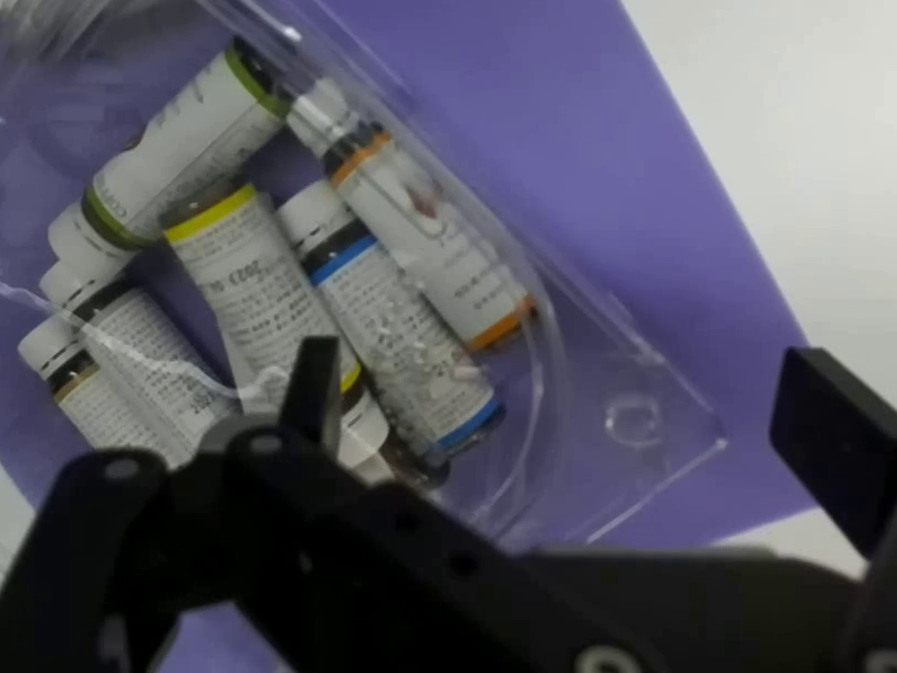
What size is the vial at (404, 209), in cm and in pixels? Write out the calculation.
Physical size ≈ 7.8 cm
Edges: (307, 93), (510, 336)
Apparent size = sqrt((510 - 307)^2 + (336 - 93)^2) = 317 px
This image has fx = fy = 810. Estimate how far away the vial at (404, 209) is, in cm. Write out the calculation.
Depth = focal length * physical size / apparent size = 810 * 7.8 / 317 = 19.9 cm
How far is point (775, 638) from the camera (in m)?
0.084
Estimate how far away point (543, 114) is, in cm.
20.0
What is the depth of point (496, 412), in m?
0.212
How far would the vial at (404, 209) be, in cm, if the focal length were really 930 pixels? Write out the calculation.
Depth = focal length * physical size / apparent size = 930 * 7.8 / 317 = 22.9 cm
